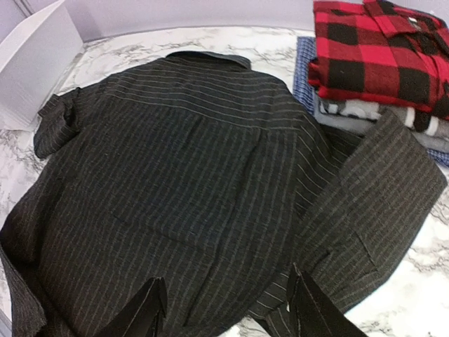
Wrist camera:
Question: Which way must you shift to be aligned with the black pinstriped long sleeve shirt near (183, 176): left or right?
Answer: left

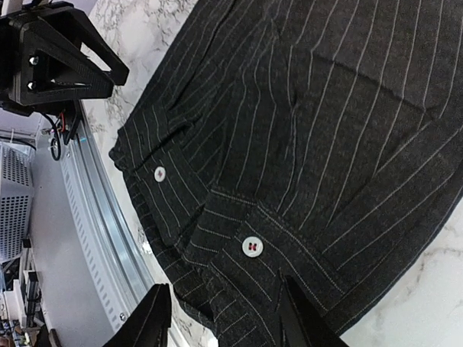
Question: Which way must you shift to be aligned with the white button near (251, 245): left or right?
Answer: right

